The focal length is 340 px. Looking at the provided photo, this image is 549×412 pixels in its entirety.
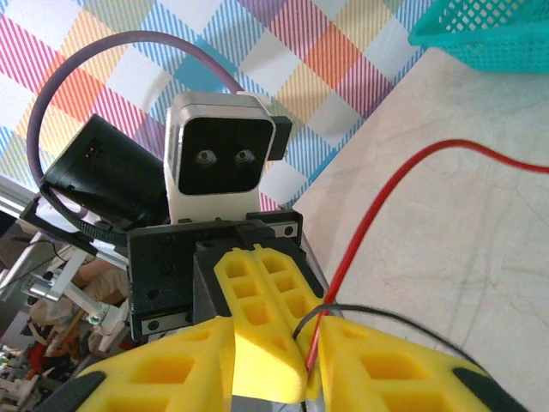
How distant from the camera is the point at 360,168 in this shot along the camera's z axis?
1.917 ft

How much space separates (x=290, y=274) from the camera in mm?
151

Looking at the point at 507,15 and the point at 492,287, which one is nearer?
the point at 492,287

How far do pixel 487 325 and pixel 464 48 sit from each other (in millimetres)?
322

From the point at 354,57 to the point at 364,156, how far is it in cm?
21.8

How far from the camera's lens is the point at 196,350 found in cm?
7.2

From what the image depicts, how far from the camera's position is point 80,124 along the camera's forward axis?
634mm

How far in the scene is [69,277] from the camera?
2.661ft

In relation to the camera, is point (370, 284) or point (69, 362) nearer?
point (370, 284)

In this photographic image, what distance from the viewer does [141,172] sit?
22.0 centimetres

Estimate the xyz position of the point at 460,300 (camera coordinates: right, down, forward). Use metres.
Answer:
(0.181, 0.089, 0.318)

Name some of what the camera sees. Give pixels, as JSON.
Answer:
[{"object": "red cable", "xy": [377, 206]}]

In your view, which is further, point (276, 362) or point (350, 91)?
point (350, 91)

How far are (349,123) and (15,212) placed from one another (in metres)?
0.697

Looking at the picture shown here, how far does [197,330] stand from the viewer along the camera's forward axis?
0.271ft

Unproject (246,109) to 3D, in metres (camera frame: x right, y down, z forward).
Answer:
(-0.011, -0.044, 0.150)

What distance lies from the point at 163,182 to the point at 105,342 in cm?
123.7

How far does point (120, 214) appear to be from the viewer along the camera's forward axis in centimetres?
21.7
